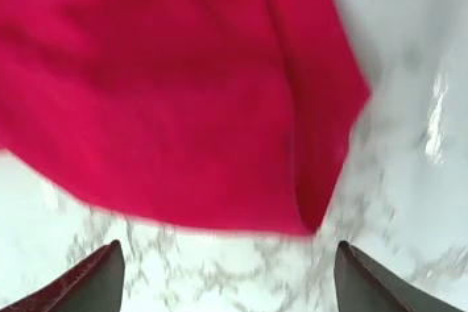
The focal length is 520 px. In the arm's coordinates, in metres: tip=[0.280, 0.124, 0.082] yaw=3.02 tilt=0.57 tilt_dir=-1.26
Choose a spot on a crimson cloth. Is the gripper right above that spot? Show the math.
Crimson cloth: at (124, 26)
Going straight down, the gripper lands at: (266, 190)
Gap right in the image ≈ -0.056 m
Gap up in the image ≈ 0.061 m
Image right, in the arm's axes = (cos(yaw), sin(yaw)) = (cos(3.02), sin(3.02)) = (-0.993, 0.121)
Image up, in the arm's axes = (-sin(yaw), cos(yaw)) = (-0.121, -0.993)
Move = gap right × image right + gap up × image up = -0.056 × (-0.993, 0.121) + 0.061 × (-0.121, -0.993) = (0.048, -0.067) m
New position = tip + move = (0.280, 0.124) + (0.048, -0.067) = (0.328, 0.057) m
Length of the move = √(0.048² + (-0.067)²) = 0.082 m
Lined up (within 0.02 m)? 0.082 ≥ 0.02, so no
